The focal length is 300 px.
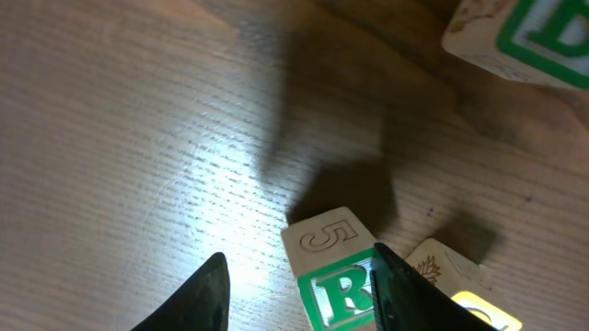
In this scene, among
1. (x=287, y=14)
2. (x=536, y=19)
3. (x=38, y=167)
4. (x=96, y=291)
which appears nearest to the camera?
(x=536, y=19)

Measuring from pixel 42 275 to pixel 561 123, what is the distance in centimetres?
23.1

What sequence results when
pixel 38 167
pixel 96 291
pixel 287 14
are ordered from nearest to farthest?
pixel 287 14
pixel 38 167
pixel 96 291

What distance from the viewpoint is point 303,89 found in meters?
0.106

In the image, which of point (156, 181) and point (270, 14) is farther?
point (156, 181)

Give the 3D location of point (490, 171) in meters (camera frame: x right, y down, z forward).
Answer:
(0.077, 0.003, 0.115)

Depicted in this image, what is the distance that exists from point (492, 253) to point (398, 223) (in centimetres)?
4.5

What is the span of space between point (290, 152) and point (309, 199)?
0.022m

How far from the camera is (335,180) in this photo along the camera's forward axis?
11.9cm

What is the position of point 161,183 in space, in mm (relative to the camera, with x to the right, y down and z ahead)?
(-53, 8, 122)

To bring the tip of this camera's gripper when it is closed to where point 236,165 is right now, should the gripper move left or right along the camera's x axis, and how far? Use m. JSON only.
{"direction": "left", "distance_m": 0.021}

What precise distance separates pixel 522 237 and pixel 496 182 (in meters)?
0.031

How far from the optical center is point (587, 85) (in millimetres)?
74

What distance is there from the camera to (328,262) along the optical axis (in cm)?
9.6

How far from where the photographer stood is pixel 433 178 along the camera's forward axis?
117 mm

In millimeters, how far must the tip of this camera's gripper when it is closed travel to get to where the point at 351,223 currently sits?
30

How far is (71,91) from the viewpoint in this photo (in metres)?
0.109

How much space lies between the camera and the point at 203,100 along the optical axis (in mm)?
109

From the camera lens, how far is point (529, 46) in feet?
0.234

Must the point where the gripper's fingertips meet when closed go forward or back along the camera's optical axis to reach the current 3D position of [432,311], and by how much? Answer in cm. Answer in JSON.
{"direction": "back", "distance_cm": 3.7}

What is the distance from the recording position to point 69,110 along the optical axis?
112 millimetres

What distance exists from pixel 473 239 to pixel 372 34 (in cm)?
9.5

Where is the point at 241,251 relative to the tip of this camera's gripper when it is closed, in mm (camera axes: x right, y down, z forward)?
(-22, 4, 39)

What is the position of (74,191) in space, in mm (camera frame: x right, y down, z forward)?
(-92, 12, 125)

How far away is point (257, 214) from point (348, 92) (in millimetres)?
62

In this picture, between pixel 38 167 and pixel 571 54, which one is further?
pixel 38 167

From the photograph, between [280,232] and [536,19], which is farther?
[280,232]
